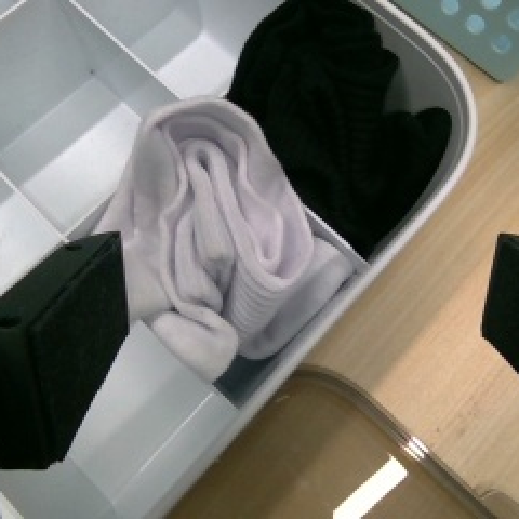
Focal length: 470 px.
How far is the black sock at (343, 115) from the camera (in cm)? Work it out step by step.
Real span ≈ 4.7 cm
Opposite edges: (282, 164), (396, 74)
Apparent span = √((396 − 282)² + (164 − 74)²) = 145 px
Depth = focal length × real span ÷ apparent span = 470 × 4.7 ÷ 145 = 15.2 cm
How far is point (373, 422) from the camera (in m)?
0.192
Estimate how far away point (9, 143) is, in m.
0.211
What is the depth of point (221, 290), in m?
0.145
